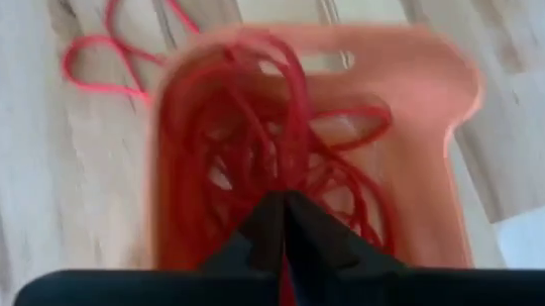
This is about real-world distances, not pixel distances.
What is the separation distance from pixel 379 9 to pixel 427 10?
28 mm

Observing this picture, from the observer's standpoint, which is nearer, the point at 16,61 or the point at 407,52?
the point at 407,52

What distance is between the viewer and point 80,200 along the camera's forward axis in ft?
0.430

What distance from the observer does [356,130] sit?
0.149 meters

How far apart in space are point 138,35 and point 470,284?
15.7 centimetres

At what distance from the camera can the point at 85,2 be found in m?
0.148

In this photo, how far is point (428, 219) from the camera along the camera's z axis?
0.141m

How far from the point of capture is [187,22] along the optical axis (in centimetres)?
15.5

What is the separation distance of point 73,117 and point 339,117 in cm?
11.7

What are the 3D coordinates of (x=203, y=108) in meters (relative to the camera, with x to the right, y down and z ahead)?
(-0.026, -0.017, 0.122)

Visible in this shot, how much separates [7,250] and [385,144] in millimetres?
162

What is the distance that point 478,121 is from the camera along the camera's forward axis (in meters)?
0.173

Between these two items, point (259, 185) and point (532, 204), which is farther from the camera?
point (532, 204)

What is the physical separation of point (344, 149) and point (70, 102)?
0.405 feet

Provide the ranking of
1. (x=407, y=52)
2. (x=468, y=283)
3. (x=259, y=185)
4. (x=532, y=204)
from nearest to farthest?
1. (x=468, y=283)
2. (x=407, y=52)
3. (x=259, y=185)
4. (x=532, y=204)

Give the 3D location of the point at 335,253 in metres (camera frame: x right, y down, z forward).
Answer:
(0.012, 0.020, 0.065)

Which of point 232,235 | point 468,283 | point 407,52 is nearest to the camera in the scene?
point 468,283

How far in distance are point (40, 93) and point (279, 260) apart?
0.441 feet

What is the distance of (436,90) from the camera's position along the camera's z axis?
0.396 feet

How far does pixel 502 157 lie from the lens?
6.73 inches

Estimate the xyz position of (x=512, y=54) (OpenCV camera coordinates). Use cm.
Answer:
(13.2, -5.5, 18.5)

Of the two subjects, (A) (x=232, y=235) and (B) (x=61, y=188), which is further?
(B) (x=61, y=188)

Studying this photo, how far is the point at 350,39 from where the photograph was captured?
0.355 feet
